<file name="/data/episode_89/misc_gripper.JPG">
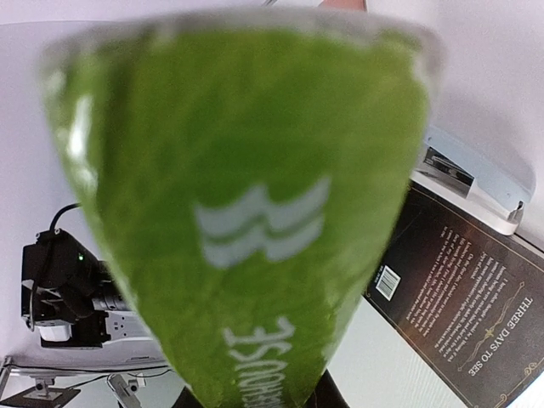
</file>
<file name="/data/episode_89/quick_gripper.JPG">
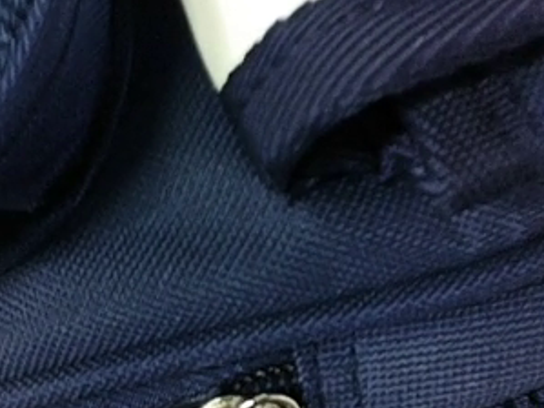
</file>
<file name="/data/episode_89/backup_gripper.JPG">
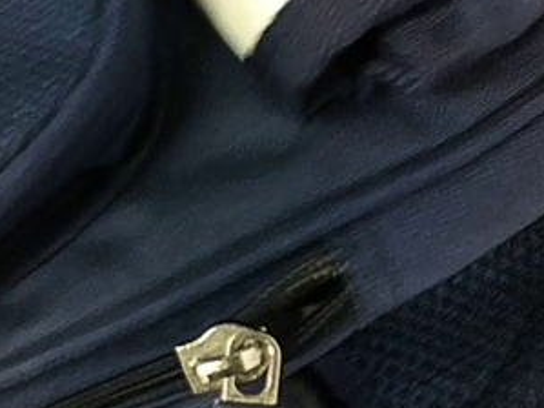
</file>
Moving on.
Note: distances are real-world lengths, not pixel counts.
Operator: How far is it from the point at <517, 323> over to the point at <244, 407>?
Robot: About 5.6 centimeters.
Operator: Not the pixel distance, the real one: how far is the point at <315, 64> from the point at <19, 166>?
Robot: About 4.9 centimeters.
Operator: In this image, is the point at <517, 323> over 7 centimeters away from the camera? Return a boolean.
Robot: True
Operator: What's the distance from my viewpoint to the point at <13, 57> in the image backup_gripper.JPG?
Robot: About 9.8 centimeters.
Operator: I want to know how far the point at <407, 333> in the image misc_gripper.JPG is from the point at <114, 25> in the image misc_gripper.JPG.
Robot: About 93.6 centimeters.
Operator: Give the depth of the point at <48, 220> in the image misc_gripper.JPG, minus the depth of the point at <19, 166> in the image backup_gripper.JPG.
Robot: 55.6 centimeters.
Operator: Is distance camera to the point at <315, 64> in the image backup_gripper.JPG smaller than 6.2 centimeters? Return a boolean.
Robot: False
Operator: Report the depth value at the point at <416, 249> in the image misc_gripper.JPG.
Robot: About 24.0 centimeters.
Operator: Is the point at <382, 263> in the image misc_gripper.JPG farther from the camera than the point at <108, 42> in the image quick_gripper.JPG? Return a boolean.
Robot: True
